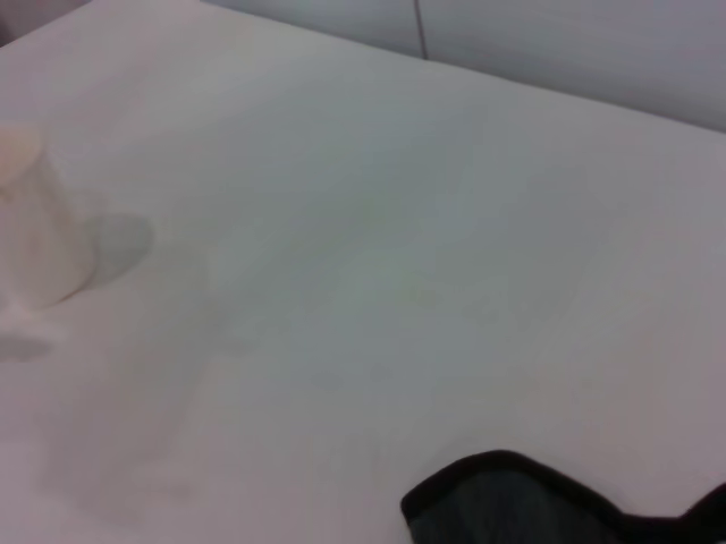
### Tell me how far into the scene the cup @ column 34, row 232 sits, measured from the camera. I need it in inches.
around 13.9 inches

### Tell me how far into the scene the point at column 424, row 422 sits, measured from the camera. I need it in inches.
around 11.3 inches

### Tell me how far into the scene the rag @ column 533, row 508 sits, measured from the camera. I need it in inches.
around 9.4 inches

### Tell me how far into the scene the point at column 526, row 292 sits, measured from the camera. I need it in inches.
around 12.9 inches

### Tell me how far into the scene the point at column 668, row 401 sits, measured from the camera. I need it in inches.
around 10.8 inches

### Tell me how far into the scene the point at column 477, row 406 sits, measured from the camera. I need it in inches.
around 11.4 inches

